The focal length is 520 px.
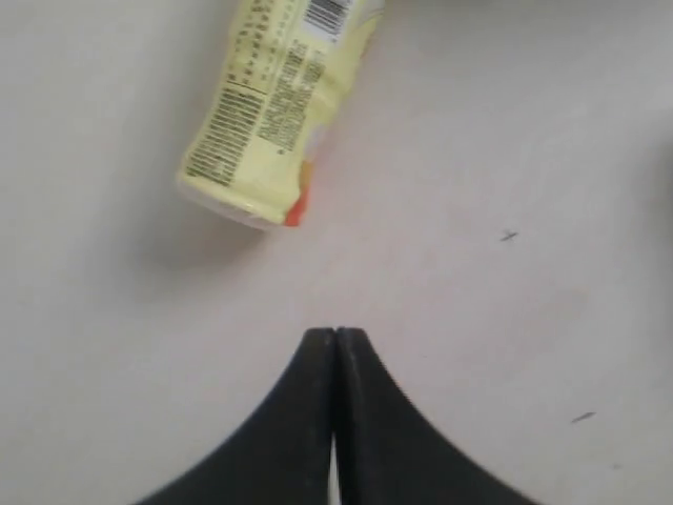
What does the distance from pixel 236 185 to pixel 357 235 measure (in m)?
0.088

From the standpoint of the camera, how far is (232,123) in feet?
0.757

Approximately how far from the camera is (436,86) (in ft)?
0.946

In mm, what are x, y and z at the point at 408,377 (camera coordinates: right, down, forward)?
(42, 83, 292)

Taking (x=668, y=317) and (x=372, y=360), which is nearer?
(x=372, y=360)

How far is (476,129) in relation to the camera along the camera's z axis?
28.7 centimetres

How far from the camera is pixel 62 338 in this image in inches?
11.92

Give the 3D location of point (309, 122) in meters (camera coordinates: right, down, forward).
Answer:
(-0.011, -0.049, 0.238)

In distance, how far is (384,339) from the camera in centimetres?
29.2

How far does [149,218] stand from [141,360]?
82 mm

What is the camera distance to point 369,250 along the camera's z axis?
292 millimetres

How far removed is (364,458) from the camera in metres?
0.069

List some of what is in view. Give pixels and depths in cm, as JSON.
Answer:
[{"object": "yellow bottle", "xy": [279, 105], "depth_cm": 23.0}]

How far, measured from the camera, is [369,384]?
0.090 metres

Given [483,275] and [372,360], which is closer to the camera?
[372,360]

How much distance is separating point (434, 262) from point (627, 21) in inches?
6.53

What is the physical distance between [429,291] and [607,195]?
4.30 inches
